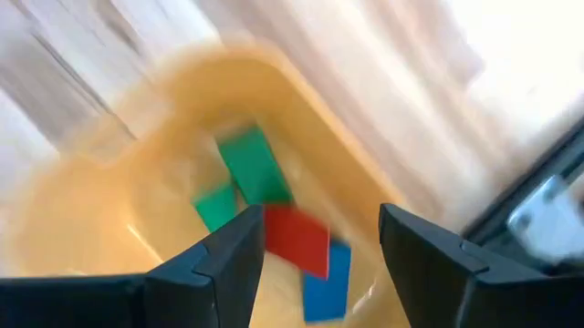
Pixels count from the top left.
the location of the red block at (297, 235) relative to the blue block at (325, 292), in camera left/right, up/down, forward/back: 2.0 centimeters to the left, 4.6 centimeters up and 2.2 centimeters back
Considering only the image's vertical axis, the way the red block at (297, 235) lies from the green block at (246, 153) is down.
